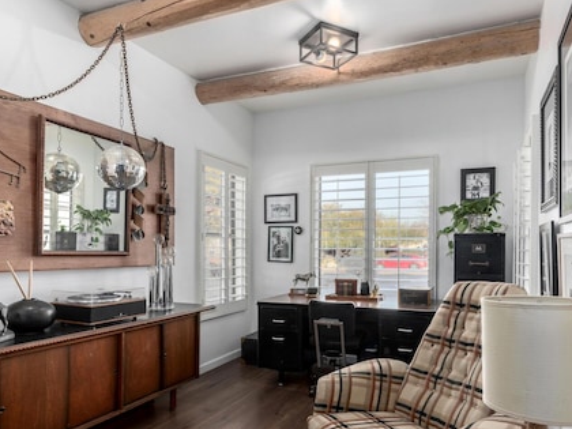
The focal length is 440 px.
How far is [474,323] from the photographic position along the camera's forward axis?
2.18 metres

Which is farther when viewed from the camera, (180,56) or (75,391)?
(180,56)

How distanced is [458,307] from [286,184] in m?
3.21

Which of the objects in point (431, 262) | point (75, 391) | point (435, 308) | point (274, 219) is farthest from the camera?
point (274, 219)

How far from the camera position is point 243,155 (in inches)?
208

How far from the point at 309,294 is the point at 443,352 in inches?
90.1

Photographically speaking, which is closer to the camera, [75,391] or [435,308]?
[75,391]

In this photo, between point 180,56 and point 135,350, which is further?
point 180,56

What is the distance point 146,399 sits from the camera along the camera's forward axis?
2.99 meters

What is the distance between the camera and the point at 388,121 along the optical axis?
15.9 feet

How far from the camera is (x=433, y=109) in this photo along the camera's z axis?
15.3ft

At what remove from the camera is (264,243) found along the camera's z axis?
532cm

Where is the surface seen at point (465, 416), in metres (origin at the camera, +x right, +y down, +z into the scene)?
(0.83, 0.93, 1.97)

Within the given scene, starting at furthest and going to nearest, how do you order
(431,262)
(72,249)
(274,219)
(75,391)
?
(274,219) → (431,262) → (72,249) → (75,391)

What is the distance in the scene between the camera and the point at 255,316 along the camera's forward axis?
17.4 ft

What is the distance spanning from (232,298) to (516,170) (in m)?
3.13

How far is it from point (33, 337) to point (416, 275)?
135 inches

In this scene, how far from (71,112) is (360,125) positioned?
2942mm

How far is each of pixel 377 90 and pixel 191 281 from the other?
8.99ft

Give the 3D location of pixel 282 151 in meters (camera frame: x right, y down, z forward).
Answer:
(-0.04, -0.74, 5.35)

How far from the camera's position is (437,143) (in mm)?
4601

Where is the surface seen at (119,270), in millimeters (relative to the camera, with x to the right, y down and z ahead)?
(-1321, 449, 3532)

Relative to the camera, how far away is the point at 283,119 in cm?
537
